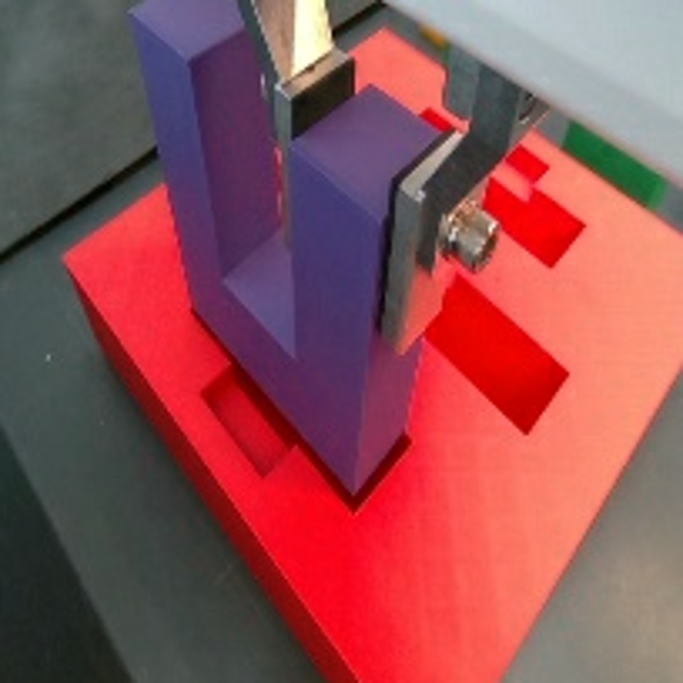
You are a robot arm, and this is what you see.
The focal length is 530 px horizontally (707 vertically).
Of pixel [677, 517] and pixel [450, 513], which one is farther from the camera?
Comparing pixel [450, 513] with pixel [677, 517], the object at greater depth is pixel [677, 517].
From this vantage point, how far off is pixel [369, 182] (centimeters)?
By my estimate, pixel [369, 182] is 13 cm from the camera.
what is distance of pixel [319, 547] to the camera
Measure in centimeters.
The photo places pixel [319, 547] at a depth of 18 cm.
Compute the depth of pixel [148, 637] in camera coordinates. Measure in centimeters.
The camera depth at pixel [148, 637] is 22 cm.
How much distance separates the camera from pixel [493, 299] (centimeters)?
The distance from the camera to pixel [493, 299] is 24 cm.
